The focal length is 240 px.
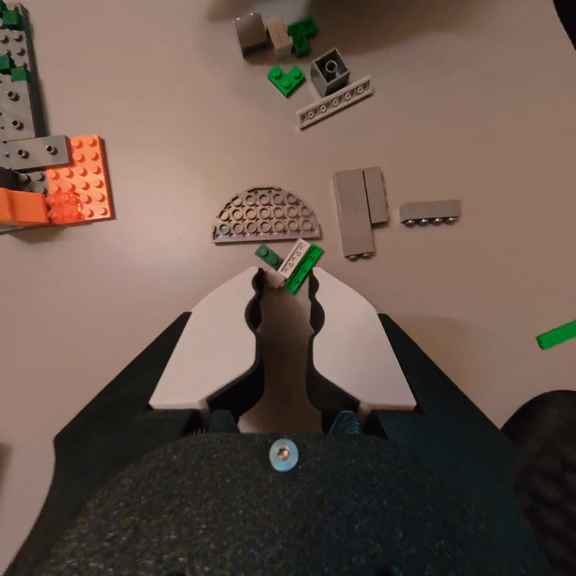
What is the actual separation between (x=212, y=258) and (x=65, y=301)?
0.091 m

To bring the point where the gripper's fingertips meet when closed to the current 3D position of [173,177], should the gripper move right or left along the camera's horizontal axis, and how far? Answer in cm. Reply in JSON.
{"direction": "left", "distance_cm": 6.8}

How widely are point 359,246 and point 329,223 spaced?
0.90 inches

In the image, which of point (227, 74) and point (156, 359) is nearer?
point (156, 359)

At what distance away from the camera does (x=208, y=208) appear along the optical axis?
14.6 centimetres

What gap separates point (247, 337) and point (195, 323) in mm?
21

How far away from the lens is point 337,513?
0.042 meters

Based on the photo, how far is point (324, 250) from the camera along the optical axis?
147 millimetres

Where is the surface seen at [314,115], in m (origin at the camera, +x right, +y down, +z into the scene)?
(0.016, -0.102, 0.144)

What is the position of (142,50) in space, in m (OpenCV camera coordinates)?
(-0.087, -0.141, 0.144)

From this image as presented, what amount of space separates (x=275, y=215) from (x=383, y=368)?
10.5 cm

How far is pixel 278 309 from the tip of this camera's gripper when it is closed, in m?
0.023

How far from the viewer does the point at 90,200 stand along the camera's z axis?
141 mm

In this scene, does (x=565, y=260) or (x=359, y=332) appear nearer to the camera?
(x=359, y=332)

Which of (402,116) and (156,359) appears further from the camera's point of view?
(402,116)

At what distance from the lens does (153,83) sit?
14.4cm

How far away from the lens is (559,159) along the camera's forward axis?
147 millimetres

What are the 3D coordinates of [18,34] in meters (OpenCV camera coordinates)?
(-0.153, -0.144, 0.138)

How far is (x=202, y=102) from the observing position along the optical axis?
14.5cm

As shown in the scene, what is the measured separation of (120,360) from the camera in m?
0.146

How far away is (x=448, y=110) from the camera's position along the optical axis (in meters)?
0.146

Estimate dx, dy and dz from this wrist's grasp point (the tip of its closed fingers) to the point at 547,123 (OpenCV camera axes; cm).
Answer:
(15.9, -9.1, 0.3)

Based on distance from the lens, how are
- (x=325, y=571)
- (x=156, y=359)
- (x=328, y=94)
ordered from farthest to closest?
(x=328, y=94) > (x=156, y=359) > (x=325, y=571)

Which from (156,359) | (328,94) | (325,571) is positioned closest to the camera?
(325,571)

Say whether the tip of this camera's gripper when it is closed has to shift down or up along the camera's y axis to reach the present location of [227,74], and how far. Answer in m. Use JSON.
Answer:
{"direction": "up", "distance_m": 0.118}

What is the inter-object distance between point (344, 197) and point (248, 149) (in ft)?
0.213

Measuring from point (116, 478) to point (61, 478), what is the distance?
14mm
